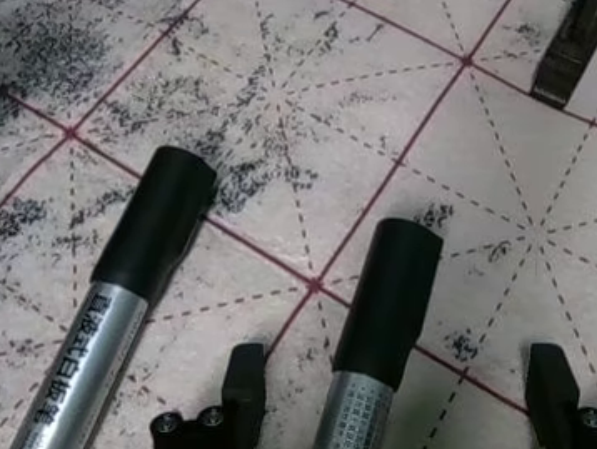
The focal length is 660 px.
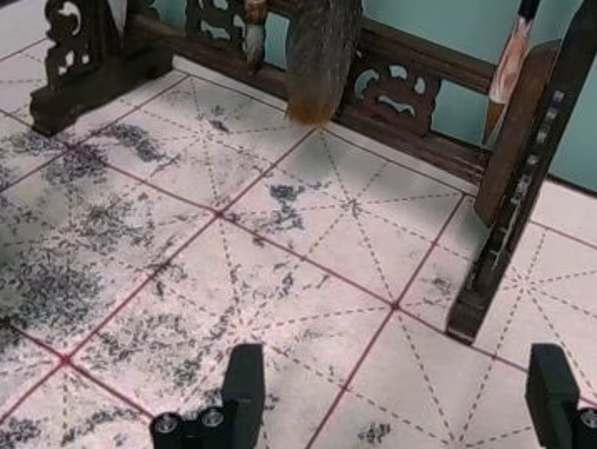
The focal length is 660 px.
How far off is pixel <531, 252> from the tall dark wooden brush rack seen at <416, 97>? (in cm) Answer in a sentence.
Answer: Measured point to point, the tall dark wooden brush rack seen at <416, 97> and pixel <531, 252> are 10.9 cm apart.
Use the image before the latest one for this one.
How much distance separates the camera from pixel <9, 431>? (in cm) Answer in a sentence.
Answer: Seen from the camera, pixel <9, 431> lies at a depth of 18.7 cm.
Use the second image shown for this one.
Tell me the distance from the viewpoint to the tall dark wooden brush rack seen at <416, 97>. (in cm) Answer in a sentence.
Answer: The camera sees the tall dark wooden brush rack seen at <416, 97> at a depth of 29.2 cm.
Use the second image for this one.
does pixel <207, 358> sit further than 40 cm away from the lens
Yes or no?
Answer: no
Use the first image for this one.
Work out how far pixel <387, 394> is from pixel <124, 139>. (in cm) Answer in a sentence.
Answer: Pixel <387, 394> and pixel <124, 139> sit about 12.1 cm from each other.
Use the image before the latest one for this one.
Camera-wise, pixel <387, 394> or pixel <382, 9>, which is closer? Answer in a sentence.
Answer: In the depth comparison of pixel <387, 394> and pixel <382, 9>, the closer one is pixel <387, 394>.
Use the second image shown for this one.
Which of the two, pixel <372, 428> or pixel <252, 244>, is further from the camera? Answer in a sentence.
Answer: Comparing pixel <372, 428> with pixel <252, 244>, the object at greater depth is pixel <252, 244>.
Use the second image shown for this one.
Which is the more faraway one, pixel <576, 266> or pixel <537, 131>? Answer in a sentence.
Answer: Of pixel <576, 266> and pixel <537, 131>, the more remote from the camera is pixel <576, 266>.
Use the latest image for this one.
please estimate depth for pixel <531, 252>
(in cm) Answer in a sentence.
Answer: As far as I can tell, pixel <531, 252> is 33.7 cm from the camera.
